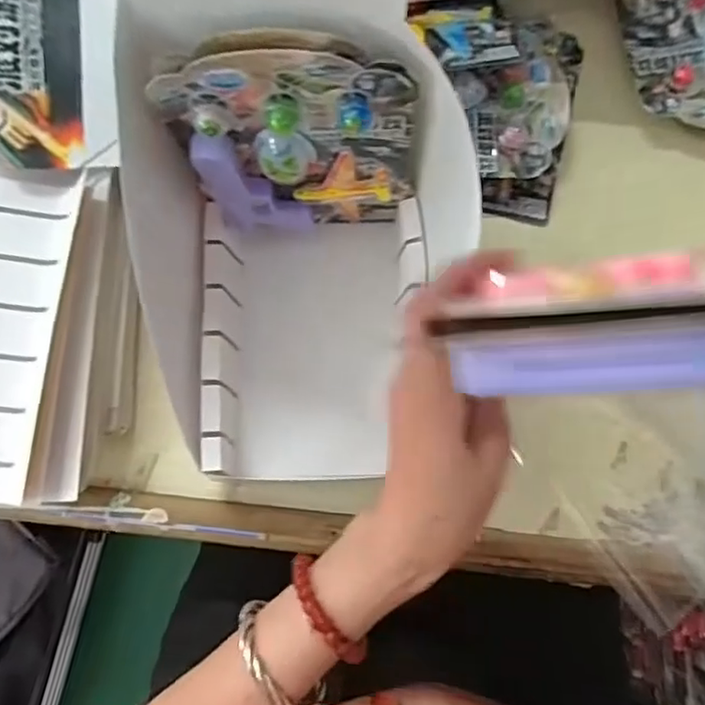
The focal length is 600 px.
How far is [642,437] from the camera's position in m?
0.432

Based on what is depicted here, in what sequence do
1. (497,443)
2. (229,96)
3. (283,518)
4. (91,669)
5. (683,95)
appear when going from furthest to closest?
(91,669), (683,95), (283,518), (229,96), (497,443)

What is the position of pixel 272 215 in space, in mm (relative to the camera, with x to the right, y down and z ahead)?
(-57, -98, 425)

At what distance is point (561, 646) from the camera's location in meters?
0.680

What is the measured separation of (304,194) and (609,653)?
0.612 m

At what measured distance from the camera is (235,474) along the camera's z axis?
0.428m

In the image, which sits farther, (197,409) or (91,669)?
(91,669)

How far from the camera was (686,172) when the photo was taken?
1.562 feet

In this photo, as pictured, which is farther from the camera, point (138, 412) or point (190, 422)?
point (138, 412)

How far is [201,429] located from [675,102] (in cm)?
44.3

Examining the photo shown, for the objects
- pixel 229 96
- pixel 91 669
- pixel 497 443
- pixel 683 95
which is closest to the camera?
pixel 497 443

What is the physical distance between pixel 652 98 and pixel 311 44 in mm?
321

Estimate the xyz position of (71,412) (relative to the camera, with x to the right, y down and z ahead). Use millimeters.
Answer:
(-181, 38, 387)

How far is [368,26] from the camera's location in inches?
11.52

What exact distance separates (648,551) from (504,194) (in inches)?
11.14

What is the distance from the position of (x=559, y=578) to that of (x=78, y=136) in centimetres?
45.8

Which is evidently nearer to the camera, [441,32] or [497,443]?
[497,443]

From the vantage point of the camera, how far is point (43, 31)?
431 millimetres

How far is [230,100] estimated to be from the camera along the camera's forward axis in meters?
0.323

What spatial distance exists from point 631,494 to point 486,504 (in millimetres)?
208

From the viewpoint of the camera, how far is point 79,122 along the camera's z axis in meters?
0.431

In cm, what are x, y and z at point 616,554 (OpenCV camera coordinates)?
(17.5, 13.4, 39.7)

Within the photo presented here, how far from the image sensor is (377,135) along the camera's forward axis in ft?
1.161
